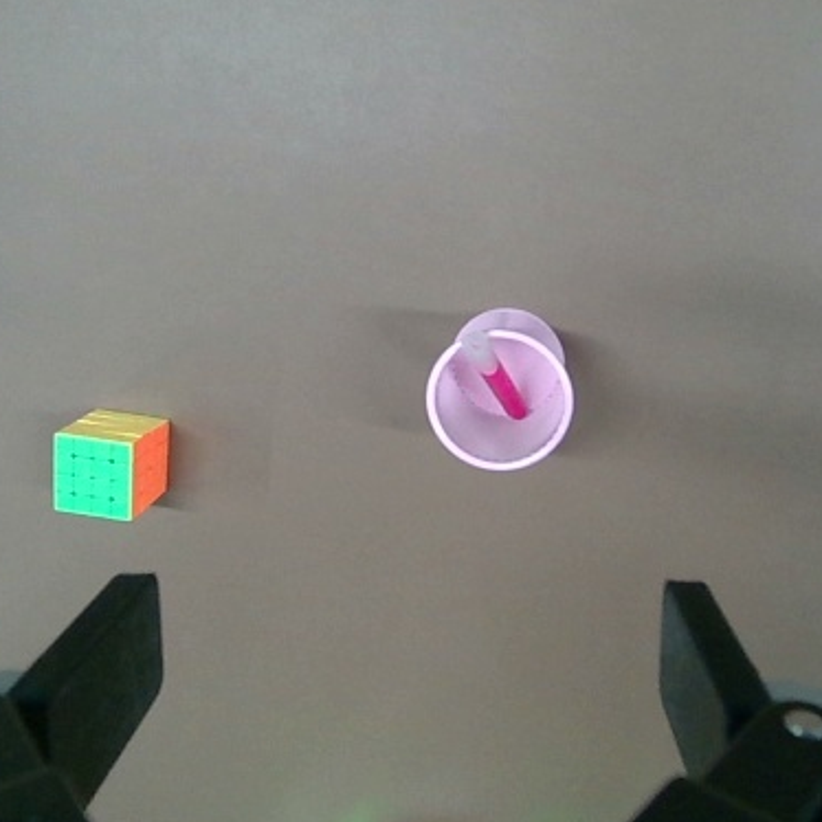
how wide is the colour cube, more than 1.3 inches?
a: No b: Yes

b

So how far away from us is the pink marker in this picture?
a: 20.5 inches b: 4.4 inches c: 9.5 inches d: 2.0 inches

a

